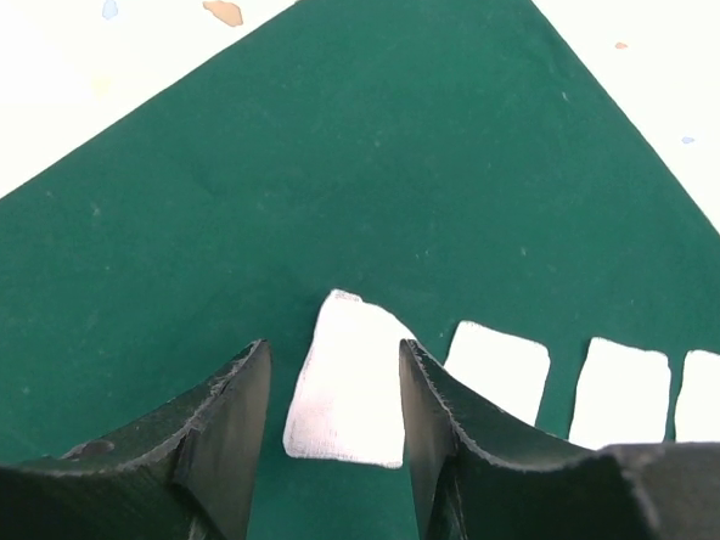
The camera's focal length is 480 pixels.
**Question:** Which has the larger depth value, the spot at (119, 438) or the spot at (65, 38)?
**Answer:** the spot at (65, 38)

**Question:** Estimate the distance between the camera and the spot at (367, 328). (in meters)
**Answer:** about 0.205 m

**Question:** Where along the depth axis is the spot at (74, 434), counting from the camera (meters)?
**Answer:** about 0.178 m

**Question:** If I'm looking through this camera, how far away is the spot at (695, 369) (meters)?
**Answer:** about 0.233 m

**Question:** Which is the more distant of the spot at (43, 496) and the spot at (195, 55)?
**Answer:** the spot at (195, 55)

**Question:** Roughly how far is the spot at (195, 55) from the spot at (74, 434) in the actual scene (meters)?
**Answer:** about 0.162 m

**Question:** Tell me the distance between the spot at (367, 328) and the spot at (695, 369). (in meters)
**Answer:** about 0.168 m

